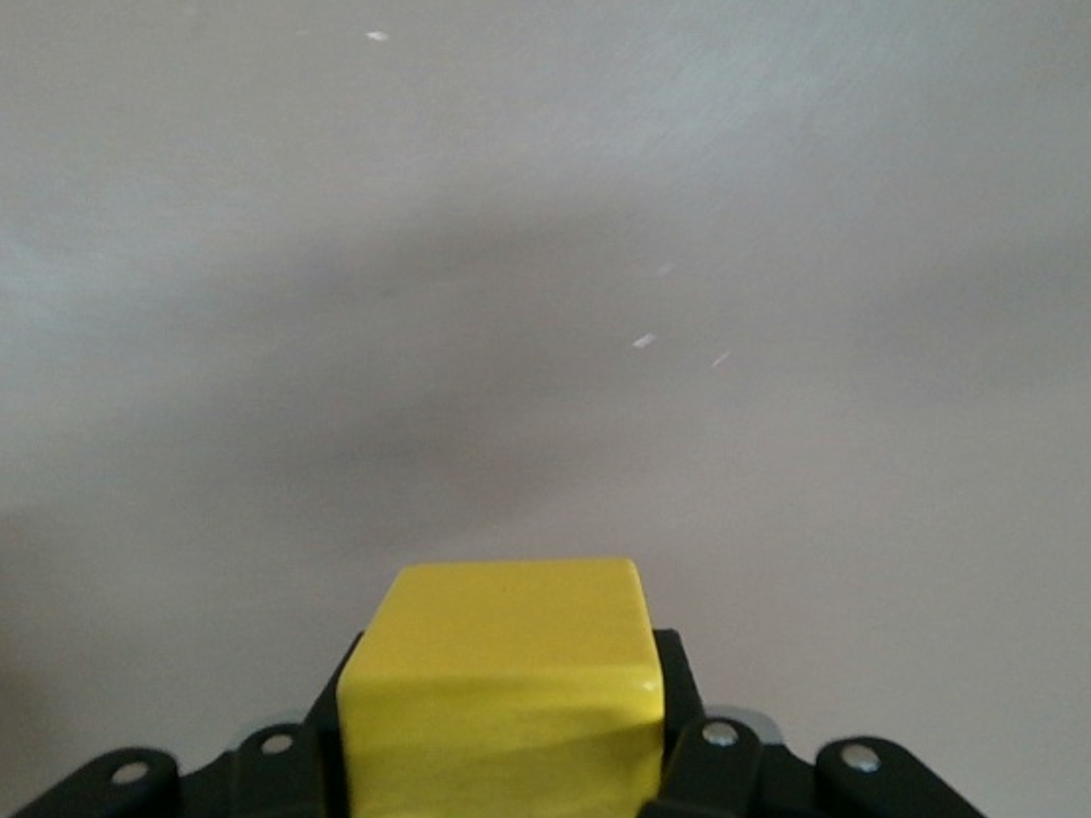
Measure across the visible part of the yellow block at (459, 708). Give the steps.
Physical size ≈ 4.9 cm
Opposite edges: (340, 708), (662, 708)
Size in the image = 662 − 340 = 322 px
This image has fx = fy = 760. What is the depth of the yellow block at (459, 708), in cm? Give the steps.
Distance from the camera = focal length × physical size ÷ size in the image = 760 × 4.9 ÷ 322 = 11.6 cm
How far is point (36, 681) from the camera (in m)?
0.41
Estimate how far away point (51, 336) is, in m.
0.36
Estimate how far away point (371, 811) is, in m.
0.12
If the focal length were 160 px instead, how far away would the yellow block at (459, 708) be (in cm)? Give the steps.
Distance from the camera = focal length × physical size ÷ size in the image = 160 × 4.9 ÷ 322 = 2.4 cm
